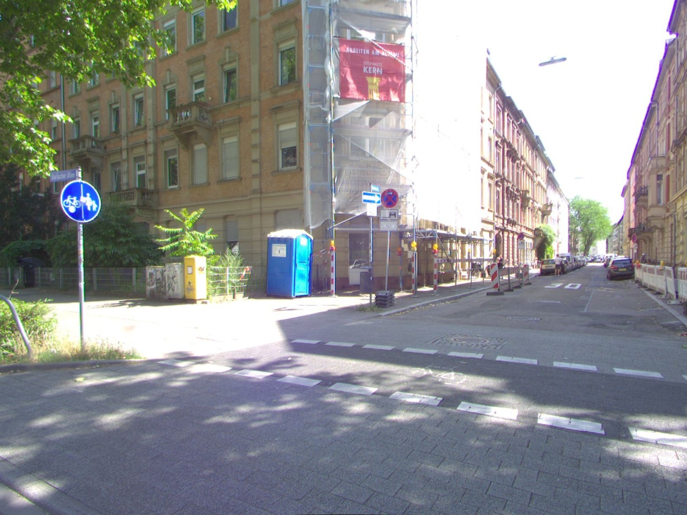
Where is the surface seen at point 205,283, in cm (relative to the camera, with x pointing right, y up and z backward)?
(-410, -74, -1247)

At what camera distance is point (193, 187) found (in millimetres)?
21992

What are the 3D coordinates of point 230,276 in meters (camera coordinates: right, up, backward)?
(-3.61, -0.59, -13.50)

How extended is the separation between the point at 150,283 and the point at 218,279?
8.57 ft

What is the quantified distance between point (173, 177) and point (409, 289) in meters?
14.7

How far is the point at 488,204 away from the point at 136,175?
82.4 ft

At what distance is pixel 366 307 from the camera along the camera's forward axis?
12346 millimetres

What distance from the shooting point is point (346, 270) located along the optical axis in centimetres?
1792

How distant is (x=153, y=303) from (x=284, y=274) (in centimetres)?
415

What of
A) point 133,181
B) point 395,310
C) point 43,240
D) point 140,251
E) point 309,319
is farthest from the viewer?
point 133,181

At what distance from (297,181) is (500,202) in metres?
24.8

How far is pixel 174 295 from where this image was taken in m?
12.6

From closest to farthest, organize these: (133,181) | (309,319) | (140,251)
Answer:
(309,319), (140,251), (133,181)

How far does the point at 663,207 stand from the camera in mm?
32635

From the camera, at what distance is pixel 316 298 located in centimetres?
1461

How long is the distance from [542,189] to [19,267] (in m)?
63.6

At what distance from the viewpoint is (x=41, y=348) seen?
20.6 ft

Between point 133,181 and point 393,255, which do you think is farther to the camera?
point 133,181

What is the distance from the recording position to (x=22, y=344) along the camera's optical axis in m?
6.25

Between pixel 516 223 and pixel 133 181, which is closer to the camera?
pixel 133 181

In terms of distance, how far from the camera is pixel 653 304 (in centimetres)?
1376

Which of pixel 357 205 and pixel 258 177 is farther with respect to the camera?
pixel 258 177

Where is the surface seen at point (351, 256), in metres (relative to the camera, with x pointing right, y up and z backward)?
(0.37, 0.02, -18.29)
